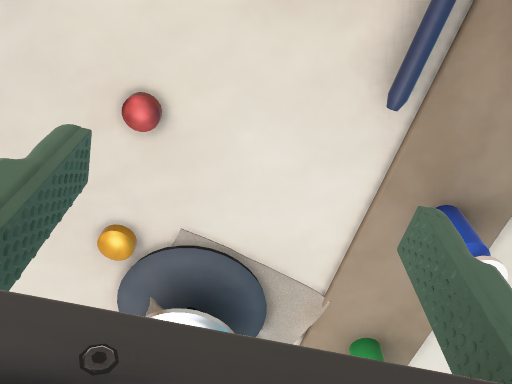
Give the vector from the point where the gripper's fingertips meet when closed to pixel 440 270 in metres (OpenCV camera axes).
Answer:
(0.054, 0.022, -0.022)

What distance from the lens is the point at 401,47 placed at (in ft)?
1.150

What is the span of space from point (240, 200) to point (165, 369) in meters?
0.364

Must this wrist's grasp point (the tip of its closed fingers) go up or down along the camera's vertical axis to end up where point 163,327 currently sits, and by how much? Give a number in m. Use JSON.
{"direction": "down", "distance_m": 0.019}

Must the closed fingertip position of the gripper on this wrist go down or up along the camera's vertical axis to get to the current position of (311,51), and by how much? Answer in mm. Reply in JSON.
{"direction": "up", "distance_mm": 112}

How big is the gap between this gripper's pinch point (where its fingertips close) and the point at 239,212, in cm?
27.6

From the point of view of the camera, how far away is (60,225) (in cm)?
43.8

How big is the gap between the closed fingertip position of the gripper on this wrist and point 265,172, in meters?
0.254

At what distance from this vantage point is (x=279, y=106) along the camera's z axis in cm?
37.5

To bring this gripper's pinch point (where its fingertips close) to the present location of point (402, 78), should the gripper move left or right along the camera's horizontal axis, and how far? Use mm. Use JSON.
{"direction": "right", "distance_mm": 109}

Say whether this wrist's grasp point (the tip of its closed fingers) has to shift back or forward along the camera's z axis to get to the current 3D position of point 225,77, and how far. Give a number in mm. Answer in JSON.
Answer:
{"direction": "forward", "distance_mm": 211}

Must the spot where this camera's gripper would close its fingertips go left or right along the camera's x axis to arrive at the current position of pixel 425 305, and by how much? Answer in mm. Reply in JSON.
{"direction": "right", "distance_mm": 52}

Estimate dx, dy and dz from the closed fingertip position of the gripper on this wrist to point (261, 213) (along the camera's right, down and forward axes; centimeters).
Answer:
(0.6, 2.0, 27.5)

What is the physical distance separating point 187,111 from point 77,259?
0.662ft

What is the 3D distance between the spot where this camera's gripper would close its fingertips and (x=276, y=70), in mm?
231

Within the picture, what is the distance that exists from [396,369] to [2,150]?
1.374 feet

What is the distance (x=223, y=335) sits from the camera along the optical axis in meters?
0.065

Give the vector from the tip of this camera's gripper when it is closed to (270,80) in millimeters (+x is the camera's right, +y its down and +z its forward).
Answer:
(12, -92, 212)

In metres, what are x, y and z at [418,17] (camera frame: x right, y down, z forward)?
(0.124, -0.133, 0.340)

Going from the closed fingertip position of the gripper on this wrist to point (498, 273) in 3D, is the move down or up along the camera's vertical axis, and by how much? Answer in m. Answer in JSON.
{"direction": "down", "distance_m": 0.022}
